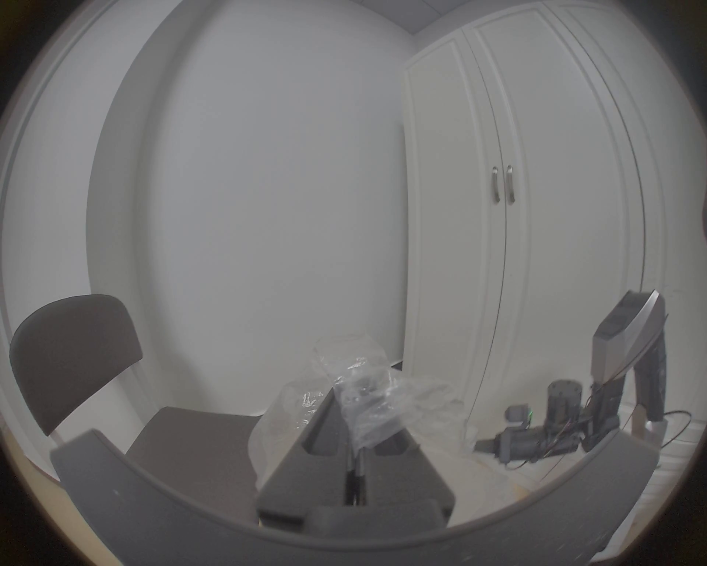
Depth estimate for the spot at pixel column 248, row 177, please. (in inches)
23.6 inches
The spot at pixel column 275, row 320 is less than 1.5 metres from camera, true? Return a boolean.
true
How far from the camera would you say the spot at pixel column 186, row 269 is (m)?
0.534 metres
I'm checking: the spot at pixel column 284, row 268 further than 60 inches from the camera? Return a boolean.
false
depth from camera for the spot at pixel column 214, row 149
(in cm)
50.7 centimetres
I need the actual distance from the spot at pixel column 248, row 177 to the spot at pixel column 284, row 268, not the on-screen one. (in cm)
38.2 centimetres
